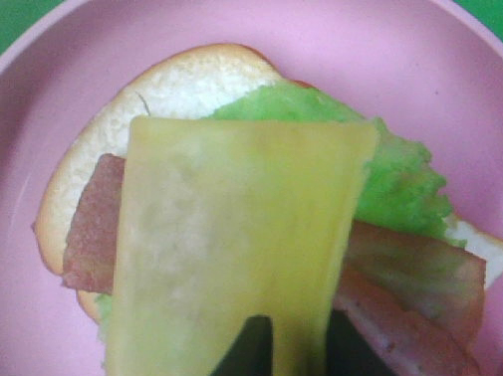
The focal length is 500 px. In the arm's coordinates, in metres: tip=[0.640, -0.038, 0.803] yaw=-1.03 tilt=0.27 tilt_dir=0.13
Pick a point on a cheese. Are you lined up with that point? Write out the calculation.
Cheese: at (227, 259)
Going straight down, the gripper lands at: (287, 350)
Gap right in the image ≈ -0.014 m
Gap up in the image ≈ 0.021 m
Image right, in the arm's axes = (cos(yaw), sin(yaw)) = (cos(-1.03), sin(-1.03)) = (0.515, -0.857)
Image up, in the arm's axes = (-sin(yaw), cos(yaw)) = (0.857, 0.515)
Move = gap right × image right + gap up × image up = -0.014 × (0.515, -0.857) + 0.021 × (0.857, 0.515) = (0.011, 0.023) m
Target = tip + move = (0.640, -0.038) + (0.011, 0.023) = (0.651, -0.015) m
Distance to move = √(0.011² + 0.023²) = 0.025 m
Lined up (within 0.02 m)? 0.025 ≥ 0.02, so no
